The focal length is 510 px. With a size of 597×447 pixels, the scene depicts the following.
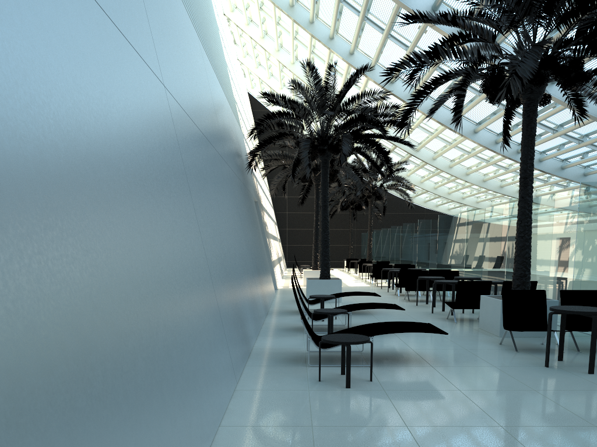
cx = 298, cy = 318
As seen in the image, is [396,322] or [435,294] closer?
[396,322]

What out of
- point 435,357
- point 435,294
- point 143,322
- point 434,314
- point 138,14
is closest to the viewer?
point 143,322

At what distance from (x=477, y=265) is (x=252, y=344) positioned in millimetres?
8908

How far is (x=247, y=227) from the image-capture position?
1168cm

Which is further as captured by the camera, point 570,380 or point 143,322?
point 570,380

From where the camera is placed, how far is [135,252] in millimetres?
3145

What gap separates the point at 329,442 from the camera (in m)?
4.03

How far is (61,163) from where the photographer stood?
7.71 feet

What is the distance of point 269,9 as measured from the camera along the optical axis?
22380 mm

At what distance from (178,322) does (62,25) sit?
1957mm

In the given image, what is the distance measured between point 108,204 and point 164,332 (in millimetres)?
919

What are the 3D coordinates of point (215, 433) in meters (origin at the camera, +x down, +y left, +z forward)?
(0.96, 0.68, 4.19)

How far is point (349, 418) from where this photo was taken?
15.1 feet

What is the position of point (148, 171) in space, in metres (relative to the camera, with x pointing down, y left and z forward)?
(-1.12, 1.15, 3.90)

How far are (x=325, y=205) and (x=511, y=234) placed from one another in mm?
5359

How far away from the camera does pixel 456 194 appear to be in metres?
32.3

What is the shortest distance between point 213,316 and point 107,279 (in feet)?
8.66

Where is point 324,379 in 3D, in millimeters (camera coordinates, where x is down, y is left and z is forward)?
(723, -306, 5988)

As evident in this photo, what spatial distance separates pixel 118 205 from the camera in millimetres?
3022

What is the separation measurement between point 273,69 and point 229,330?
93.4 ft

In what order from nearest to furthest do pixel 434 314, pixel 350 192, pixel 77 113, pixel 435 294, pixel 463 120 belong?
pixel 77 113, pixel 434 314, pixel 435 294, pixel 463 120, pixel 350 192

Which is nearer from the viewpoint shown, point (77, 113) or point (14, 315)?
point (14, 315)

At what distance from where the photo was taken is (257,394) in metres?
5.34
